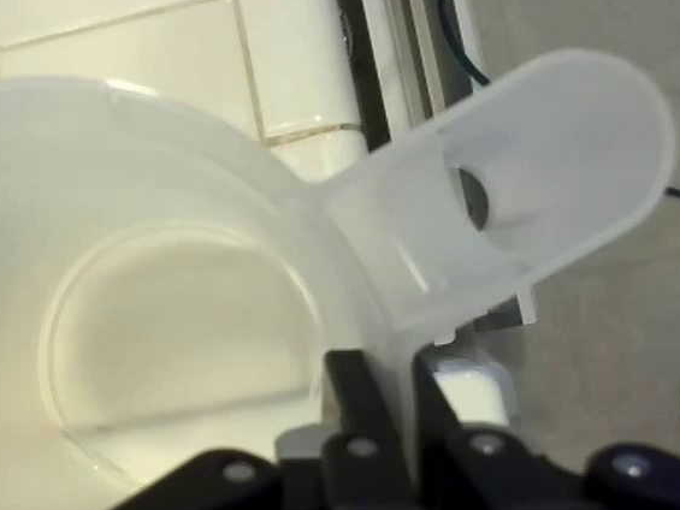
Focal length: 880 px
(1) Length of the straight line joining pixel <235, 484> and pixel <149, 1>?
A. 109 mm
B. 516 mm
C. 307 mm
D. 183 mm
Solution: C.
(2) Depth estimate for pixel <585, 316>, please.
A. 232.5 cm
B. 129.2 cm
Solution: B.
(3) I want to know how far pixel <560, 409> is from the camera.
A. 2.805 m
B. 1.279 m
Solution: B.
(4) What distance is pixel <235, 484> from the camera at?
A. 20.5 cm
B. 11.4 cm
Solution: B.
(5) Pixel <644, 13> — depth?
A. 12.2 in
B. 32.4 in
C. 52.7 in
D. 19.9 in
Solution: C.
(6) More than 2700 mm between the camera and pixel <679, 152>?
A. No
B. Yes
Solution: A.
